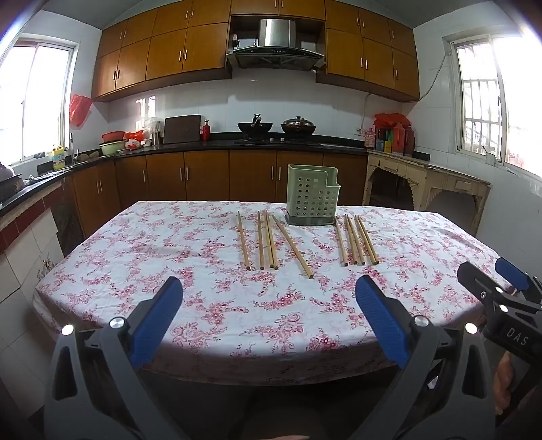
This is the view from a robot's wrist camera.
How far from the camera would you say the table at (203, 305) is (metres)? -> Approximately 0.27 meters
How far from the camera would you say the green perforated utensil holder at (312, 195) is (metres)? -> Approximately 0.50 meters
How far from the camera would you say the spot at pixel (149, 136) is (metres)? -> Approximately 1.89 meters
